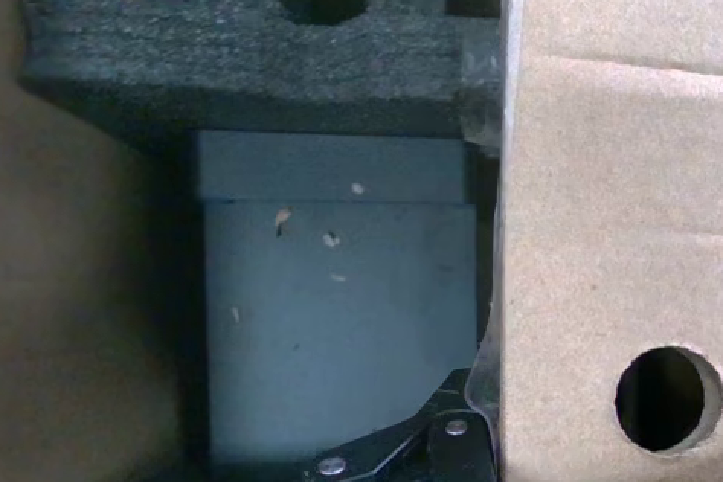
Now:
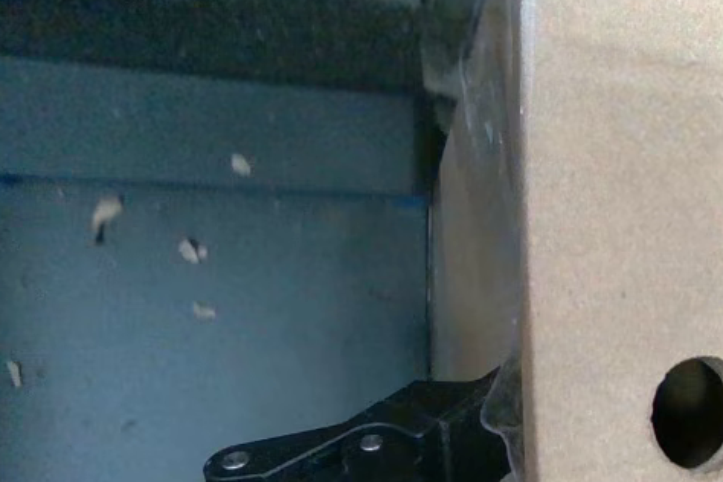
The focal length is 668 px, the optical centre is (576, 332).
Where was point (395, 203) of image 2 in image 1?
[454, 208]
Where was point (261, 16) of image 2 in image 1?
[366, 108]
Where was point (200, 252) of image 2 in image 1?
[335, 240]
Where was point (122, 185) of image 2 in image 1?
[291, 202]
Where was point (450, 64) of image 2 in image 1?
[480, 126]
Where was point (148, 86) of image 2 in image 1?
[304, 142]
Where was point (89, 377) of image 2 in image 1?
[275, 317]
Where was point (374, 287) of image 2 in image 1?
[441, 262]
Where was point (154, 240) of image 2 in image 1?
[309, 234]
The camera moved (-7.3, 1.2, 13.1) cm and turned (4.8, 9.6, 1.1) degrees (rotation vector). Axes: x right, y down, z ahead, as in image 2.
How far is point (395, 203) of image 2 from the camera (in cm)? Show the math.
In image 1: (454, 208)
Lens distortion: small
Corrected for the turn = (454, 208) rotated by (-4.8, -9.6, -1.1) degrees = (334, 264)
Shift in x = 334 - 395 = -61 px
Pixels from centre = 334 - 576 = -242 px
Depth = (focal length × move right - pixels from centre × move ahead) / shift = (668 × (-7.3) - (-242) × 13.1) / (-61) = (-4876.4 - (-3170.2)) / (-61) = -1706.2 / (-61) = 28.0 cm
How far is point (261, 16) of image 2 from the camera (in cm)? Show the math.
In image 1: (366, 108)
Lens distortion: small
Corrected for the turn = (366, 108) rotated by (-4.8, -9.6, -1.1) degrees = (238, 161)
Shift in y = 161 - 16 = 145 px
Pixels from centre = 161 - 332 = -171 px
Depth = (focal length × move down - pixels from centre × move ahead) / shift = (668 × 1.2 - (-171) × 13.1) / 145 = (801.6 - (-2240.1)) / 145 = 3041.7 / 145 = 21.0 cm
